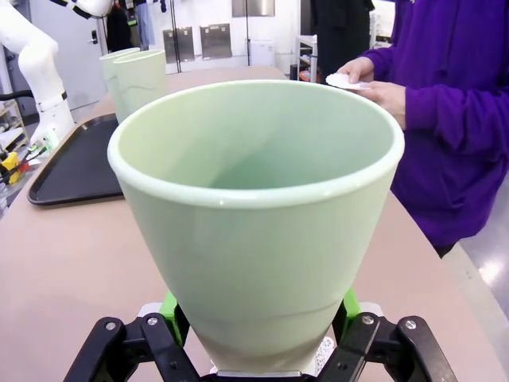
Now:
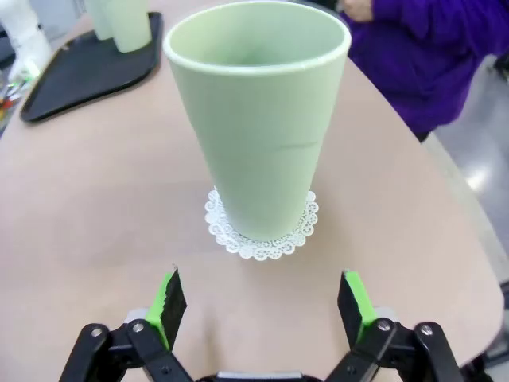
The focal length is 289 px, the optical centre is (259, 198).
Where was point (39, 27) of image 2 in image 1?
[63, 96]
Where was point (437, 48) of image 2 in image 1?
[467, 157]
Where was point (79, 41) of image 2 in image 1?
[99, 123]
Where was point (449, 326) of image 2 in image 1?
out of view
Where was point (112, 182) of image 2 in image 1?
[111, 305]
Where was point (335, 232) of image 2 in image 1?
out of view
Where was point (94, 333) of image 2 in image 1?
on the gripper
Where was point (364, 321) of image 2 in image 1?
on the gripper
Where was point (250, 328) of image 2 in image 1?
out of view
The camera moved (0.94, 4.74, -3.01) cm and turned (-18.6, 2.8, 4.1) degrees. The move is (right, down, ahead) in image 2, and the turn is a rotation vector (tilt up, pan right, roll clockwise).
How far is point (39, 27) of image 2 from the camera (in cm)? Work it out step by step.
Match in image 1: (63, 96)
Lens distortion: too large to triangulate
Depth by eye ≈ 60.7 cm
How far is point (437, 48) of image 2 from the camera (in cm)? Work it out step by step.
Match in image 1: (467, 157)
Lens distortion: too large to triangulate
Depth by eye ≈ 40.6 cm
